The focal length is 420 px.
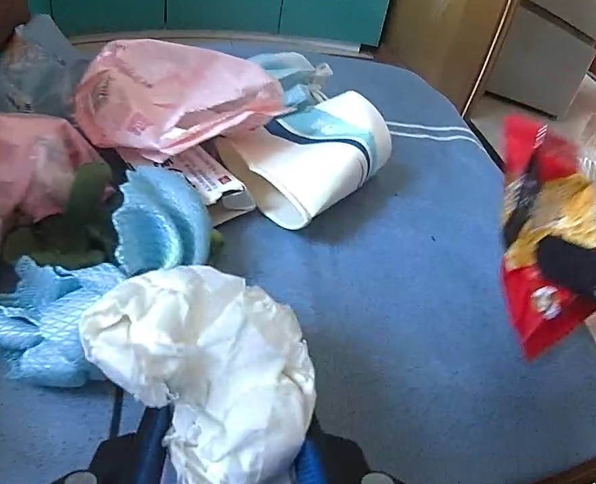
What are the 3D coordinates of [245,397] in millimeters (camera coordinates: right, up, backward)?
(-12, -36, -91)

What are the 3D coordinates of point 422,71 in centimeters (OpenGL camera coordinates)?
(45.8, 61.1, -135.4)

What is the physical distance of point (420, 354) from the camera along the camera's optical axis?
184mm

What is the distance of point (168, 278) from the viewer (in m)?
0.103

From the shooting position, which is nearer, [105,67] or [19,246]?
[19,246]

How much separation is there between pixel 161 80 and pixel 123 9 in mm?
1439

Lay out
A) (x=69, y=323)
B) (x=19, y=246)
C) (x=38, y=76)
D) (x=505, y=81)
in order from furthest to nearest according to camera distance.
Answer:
1. (x=505, y=81)
2. (x=38, y=76)
3. (x=19, y=246)
4. (x=69, y=323)

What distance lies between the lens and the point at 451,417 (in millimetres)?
164

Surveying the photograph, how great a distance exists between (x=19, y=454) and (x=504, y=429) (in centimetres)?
21.0

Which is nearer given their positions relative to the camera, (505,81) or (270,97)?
(270,97)

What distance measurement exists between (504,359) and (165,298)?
17.5 centimetres

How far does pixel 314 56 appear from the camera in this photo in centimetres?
37.7

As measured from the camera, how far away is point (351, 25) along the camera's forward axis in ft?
5.045

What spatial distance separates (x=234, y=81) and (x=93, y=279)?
124 millimetres

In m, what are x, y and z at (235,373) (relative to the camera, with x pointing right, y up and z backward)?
(-0.014, -0.031, -0.095)

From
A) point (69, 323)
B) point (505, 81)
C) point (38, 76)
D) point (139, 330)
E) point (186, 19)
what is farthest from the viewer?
point (505, 81)

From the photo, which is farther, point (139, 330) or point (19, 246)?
point (19, 246)

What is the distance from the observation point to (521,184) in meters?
0.143

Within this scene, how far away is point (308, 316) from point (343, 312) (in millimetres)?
17

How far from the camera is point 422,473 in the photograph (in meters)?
0.144

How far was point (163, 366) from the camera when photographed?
0.088 metres

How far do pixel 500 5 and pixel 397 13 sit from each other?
0.614 meters

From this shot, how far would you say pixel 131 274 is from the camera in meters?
0.144
